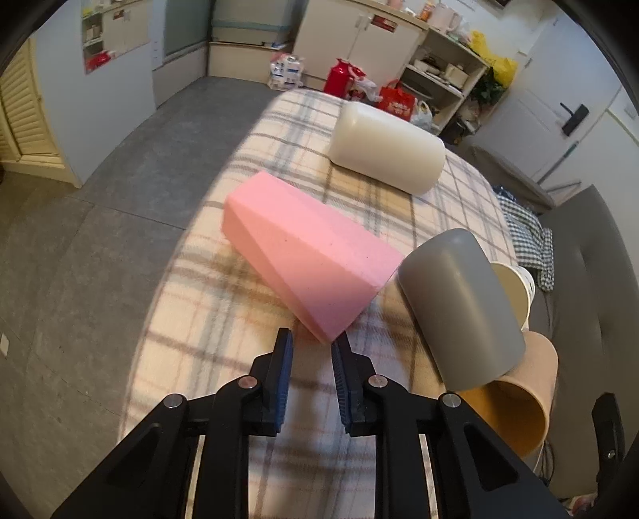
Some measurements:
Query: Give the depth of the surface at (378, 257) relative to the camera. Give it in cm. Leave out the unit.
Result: 11.7
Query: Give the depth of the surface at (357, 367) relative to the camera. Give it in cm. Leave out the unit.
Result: 8.6
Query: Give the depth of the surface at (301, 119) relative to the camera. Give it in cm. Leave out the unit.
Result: 25.5
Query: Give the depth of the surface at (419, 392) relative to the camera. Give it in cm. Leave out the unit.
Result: 15.8
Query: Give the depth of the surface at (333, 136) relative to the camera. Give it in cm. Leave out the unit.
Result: 20.5
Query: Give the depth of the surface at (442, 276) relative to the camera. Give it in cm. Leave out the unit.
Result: 13.9
